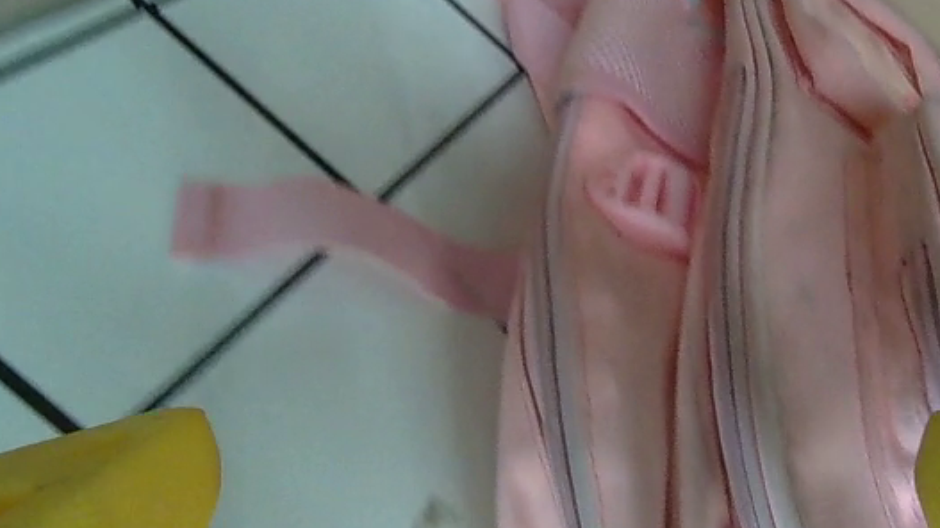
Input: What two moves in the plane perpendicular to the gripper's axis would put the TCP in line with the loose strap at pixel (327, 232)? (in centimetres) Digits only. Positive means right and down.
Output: [-7.3, 3.7]
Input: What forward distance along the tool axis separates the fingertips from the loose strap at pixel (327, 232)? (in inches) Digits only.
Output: 4.8
